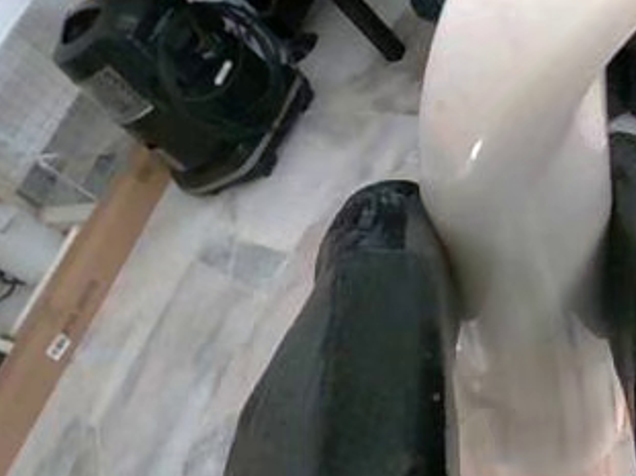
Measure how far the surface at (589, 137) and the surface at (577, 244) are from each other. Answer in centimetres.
1.2 centimetres
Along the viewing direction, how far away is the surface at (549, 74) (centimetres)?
6.4 centimetres
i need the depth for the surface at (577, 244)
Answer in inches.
3.1 inches
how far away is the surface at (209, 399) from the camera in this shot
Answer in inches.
51.0 inches
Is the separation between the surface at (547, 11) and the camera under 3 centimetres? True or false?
false
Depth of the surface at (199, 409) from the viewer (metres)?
1.304 metres
